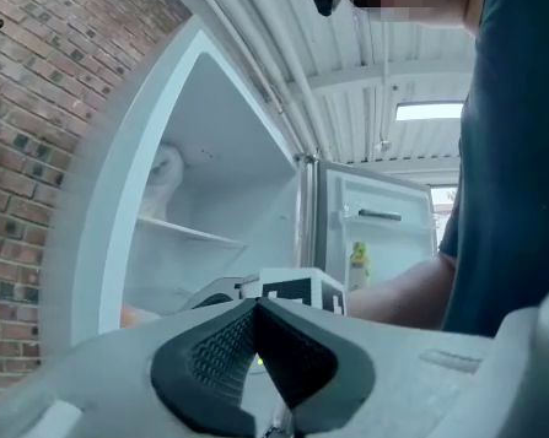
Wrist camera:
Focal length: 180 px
Question: is the spot at pixel 425,206 more distant from the lens than the spot at pixel 233,38
Answer yes or no.
Answer: no

Question: is the spot at pixel 231,322 more distant from the lens than the spot at pixel 192,276
Answer yes or no.
Answer: no

Question: is the spot at pixel 393,260 more distant from the lens than the spot at pixel 394,160
Answer yes or no.
Answer: no

Question: does the camera sit more than 39 inches from the spot at pixel 184,226
Answer yes or no.
Answer: no

Question: Estimate the distance that separates the spot at pixel 393,260 and the spot at pixel 233,38. Measure in inches.
Answer: 61.3

